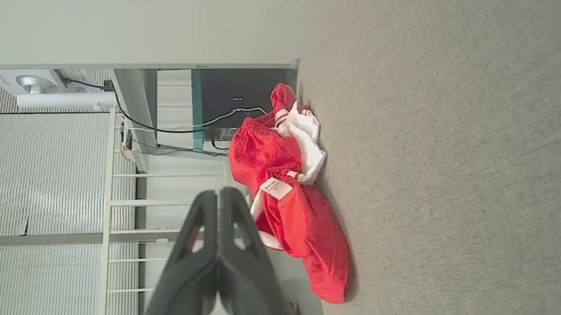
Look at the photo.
(1) Checking: how far is the point at column 273, row 187 from my camera right now?
Solution: 43.8 cm.
(2) So how far away from us is the point at column 493, row 184 in this picture?
Solution: 20.8 cm.
(3) Between the point at column 48, row 267 and the point at column 433, row 252, which is further from where the shot was taken?
Solution: The point at column 48, row 267.
(4) The point at column 30, row 264: how much farther than the point at column 326, row 32?
Solution: 165.8 cm.
(5) The point at column 493, row 184 to the point at column 108, row 125, how far?
Solution: 258.3 cm.
(6) Say the depth of the point at column 108, row 125.
Solution: 245.1 cm.
(7) Could you work out the distance between the point at column 326, row 32 and the point at column 48, row 267?
Solution: 237.3 cm.
